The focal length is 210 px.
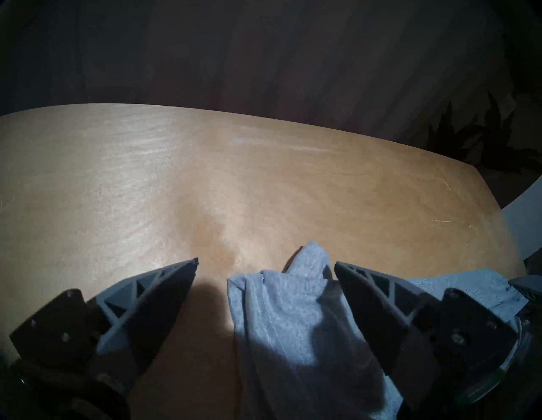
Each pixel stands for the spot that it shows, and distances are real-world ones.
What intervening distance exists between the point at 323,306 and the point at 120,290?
100mm

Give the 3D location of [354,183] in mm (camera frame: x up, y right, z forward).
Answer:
(28, 96, 222)

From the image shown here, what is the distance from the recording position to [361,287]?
8.5cm

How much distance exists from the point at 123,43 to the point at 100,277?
72.4cm

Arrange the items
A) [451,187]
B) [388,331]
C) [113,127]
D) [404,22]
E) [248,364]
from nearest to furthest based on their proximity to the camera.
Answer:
[388,331]
[248,364]
[113,127]
[451,187]
[404,22]

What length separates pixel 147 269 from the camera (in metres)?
0.112

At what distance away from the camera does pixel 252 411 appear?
8.5cm

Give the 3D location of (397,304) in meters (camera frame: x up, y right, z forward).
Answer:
(-0.036, 0.050, 0.072)

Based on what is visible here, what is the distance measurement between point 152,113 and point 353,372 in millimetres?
251

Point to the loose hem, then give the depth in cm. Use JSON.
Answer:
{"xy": [281, 307], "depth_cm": 10.9}

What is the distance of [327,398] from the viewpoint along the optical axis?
91 millimetres

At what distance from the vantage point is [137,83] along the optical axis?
599 millimetres

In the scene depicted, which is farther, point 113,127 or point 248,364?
point 113,127

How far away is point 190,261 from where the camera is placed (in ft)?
0.359

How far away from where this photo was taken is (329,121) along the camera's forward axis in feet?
3.052

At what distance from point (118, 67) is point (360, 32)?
806 millimetres

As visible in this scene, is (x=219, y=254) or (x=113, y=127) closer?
(x=219, y=254)

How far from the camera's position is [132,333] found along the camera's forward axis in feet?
0.193
